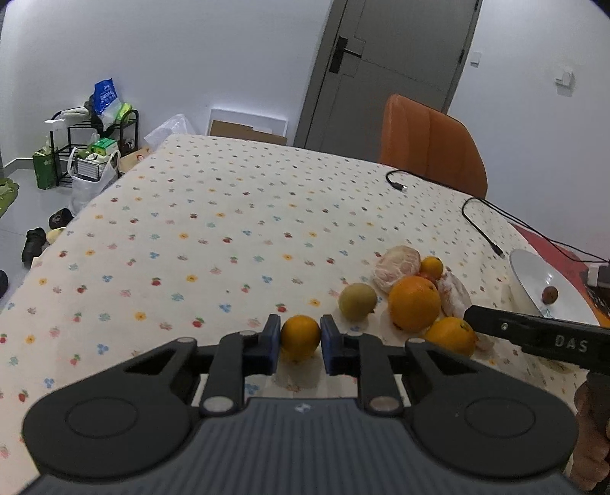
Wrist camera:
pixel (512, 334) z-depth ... 13.2 cm
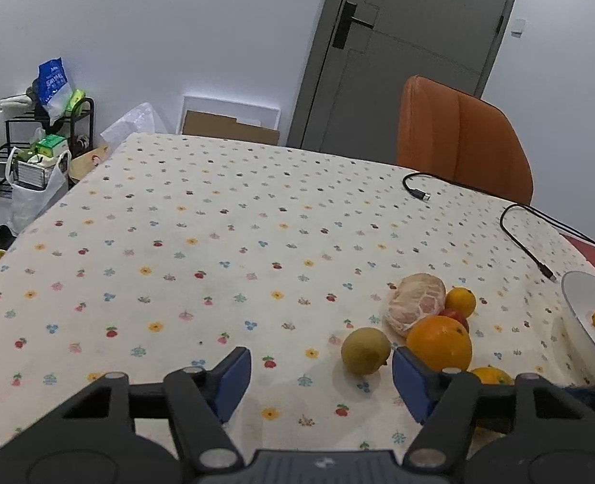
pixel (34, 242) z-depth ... 21.2 cm
